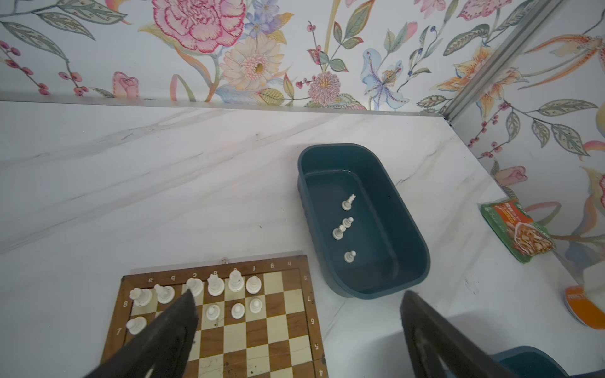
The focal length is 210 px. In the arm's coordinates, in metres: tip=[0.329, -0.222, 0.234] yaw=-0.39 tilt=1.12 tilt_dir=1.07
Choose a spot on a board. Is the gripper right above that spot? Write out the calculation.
Board: pixel (267, 344)
Going straight down, the gripper lands at: (260, 336)
Offset right in the picture: about 0.009 m
Offset up in the picture: about -0.008 m
Picture right, in the arm's axes = (cos(yaw), sin(yaw)) = (cos(-0.39), sin(-0.39)) = (0.925, -0.380)
Picture up, in the arm's axes = (-sin(yaw), cos(yaw)) = (0.380, 0.925)
Move = offset right * picture right + offset up * picture up = 0.009 * (0.925, -0.380) + (-0.008) * (0.380, 0.925) = (0.005, -0.011) m
Goal = tip + move = (0.329, -0.222) + (0.005, -0.011) = (0.334, -0.233) m
Distance to move = sqrt(0.005^2 + (-0.011)^2) = 0.012 m
Lined up (within 0.02 m)? 0.012 < 0.02, so yes
